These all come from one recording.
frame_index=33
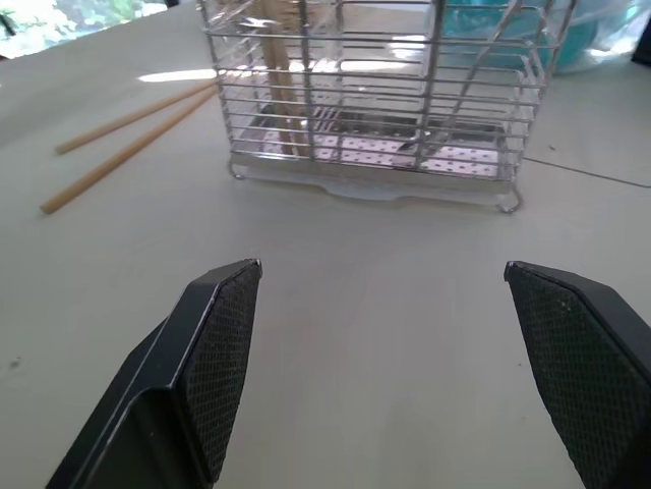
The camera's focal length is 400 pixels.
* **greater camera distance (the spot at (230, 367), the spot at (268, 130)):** the spot at (268, 130)
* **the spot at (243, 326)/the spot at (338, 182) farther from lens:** the spot at (338, 182)
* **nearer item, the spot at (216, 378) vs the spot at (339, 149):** the spot at (216, 378)
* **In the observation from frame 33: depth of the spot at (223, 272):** 87 mm
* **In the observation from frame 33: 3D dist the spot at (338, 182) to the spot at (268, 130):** 82 mm
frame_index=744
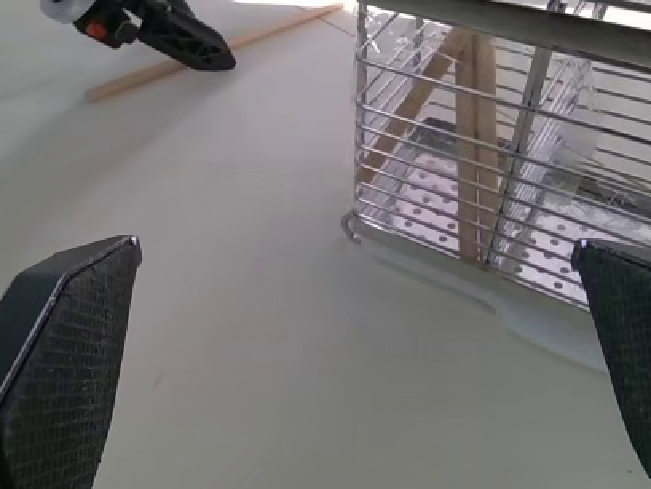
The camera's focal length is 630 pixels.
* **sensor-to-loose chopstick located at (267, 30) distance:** 456 mm
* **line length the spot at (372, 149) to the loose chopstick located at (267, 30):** 226 mm
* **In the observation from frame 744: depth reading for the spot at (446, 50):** 243 mm
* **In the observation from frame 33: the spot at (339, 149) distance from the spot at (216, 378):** 249 mm
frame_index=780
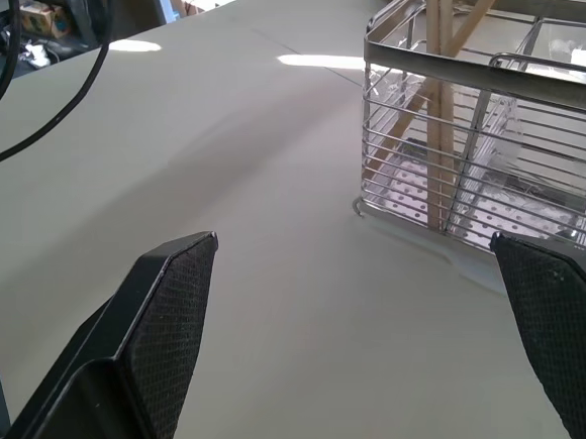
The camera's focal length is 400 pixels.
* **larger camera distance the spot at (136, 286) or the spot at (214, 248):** the spot at (214, 248)
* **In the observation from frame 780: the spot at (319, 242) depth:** 299 mm
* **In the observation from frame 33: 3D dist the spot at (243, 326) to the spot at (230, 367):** 12 mm
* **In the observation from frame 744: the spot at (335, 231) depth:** 323 mm
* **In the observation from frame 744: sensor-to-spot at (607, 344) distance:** 98 mm
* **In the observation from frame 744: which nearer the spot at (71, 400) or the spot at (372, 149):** the spot at (71, 400)
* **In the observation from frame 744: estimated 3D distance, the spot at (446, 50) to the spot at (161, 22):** 205 mm
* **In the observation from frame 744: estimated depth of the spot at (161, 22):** 372 mm
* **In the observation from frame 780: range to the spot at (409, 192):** 303 mm
